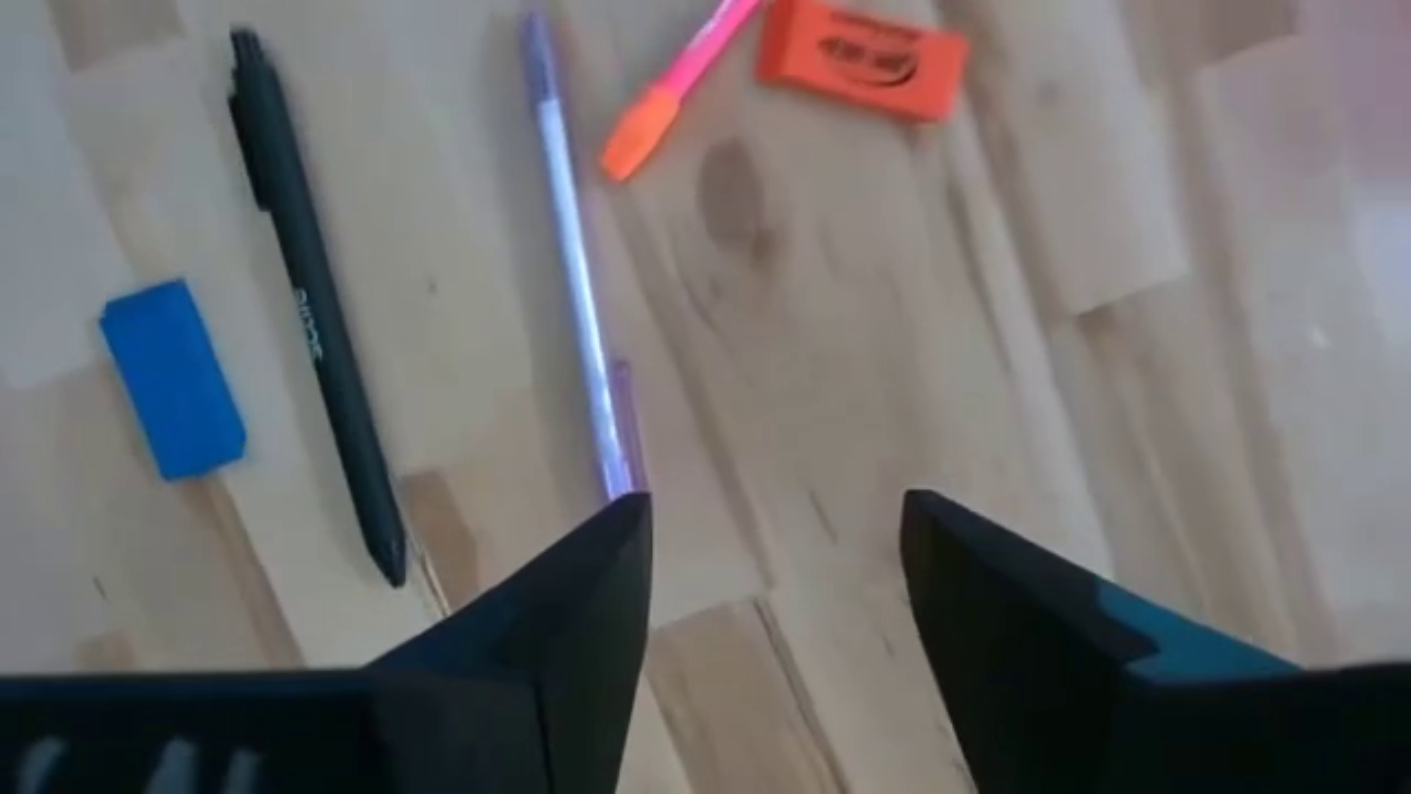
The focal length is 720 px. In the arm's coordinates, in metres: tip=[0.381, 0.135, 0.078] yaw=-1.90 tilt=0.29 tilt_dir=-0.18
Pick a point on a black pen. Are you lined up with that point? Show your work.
Black pen: pixel (309, 287)
Spot straight below the gripper: (771, 443)
Offset right in the image ≈ -0.119 m
Offset up in the image ≈ 0.041 m
Image right, in the arm's axes = (cos(yaw), sin(yaw)) = (cos(-1.90), sin(-1.90)) = (-0.323, -0.946)
Image up, in the arm's axes = (-sin(yaw), cos(yaw)) = (0.946, -0.323)
Move = offset right × image right + offset up × image up = -0.119 × (-0.323, -0.946) + 0.041 × (0.946, -0.323) = (0.077, 0.099) m
Goal = tip + move = (0.381, 0.135) + (0.077, 0.099) = (0.458, 0.234) m
Distance to move = √(0.077² + 0.099²) = 0.125 m
Lined up (within 0.02 m)? 0.125 ≥ 0.02, so no
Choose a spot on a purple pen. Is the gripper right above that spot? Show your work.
Purple pen: pixel (578, 287)
Spot straight below the gripper: (771, 443)
Offset right in the image ≈ -0.050 m
Offset up in the image ≈ 0.041 m
Image right, in the arm's axes = (cos(yaw), sin(yaw)) = (cos(-1.90), sin(-1.90)) = (-0.323, -0.946)
Image up, in the arm's axes = (-sin(yaw), cos(yaw)) = (0.946, -0.323)
Move = offset right × image right + offset up × image up = -0.050 × (-0.323, -0.946) + 0.041 × (0.946, -0.323) = (0.055, 0.034) m
Goal = tip + move = (0.381, 0.135) + (0.055, 0.034) = (0.436, 0.169) m
Distance to move = √(0.055² + 0.034²) = 0.065 m
Lined up (within 0.02 m)? 0.065 ≥ 0.02, so no
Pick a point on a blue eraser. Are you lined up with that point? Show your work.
Blue eraser: pixel (170, 378)
Spot straight below the gripper: (771, 443)
Offset right in the image ≈ -0.157 m
Offset up in the image ≈ 0.018 m
Image right, in the arm's axes = (cos(yaw), sin(yaw)) = (cos(-1.90), sin(-1.90)) = (-0.323, -0.946)
Image up, in the arm's axes = (-sin(yaw), cos(yaw)) = (0.946, -0.323)
Move = offset right × image right + offset up × image up = -0.157 × (-0.323, -0.946) + 0.018 × (0.946, -0.323) = (0.068, 0.143) m
Goal = tip + move = (0.381, 0.135) + (0.068, 0.143) = (0.449, 0.278) m
Distance to move = √(0.068² + 0.143²) = 0.158 m
Lined up (within 0.02 m)? 0.158 ≥ 0.02, so no
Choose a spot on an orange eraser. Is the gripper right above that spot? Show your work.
Orange eraser: pixel (867, 54)
Spot straight below the gripper: (771, 443)
Offset right in the image ≈ 0.023 m
Offset up in the image ≈ 0.099 m
Image right, in the arm's axes = (cos(yaw), sin(yaw)) = (cos(-1.90), sin(-1.90)) = (-0.323, -0.946)
Image up, in the arm's axes = (-sin(yaw), cos(yaw)) = (0.946, -0.323)
Move = offset right × image right + offset up × image up = 0.023 × (-0.323, -0.946) + 0.099 × (0.946, -0.323) = (0.086, -0.054) m
Goal = tip + move = (0.381, 0.135) + (0.086, -0.054) = (0.467, 0.081) m
Distance to move = √(0.086² + (-0.054)²) = 0.102 m
Lined up (within 0.02 m)? 0.102 ≥ 0.02, so no
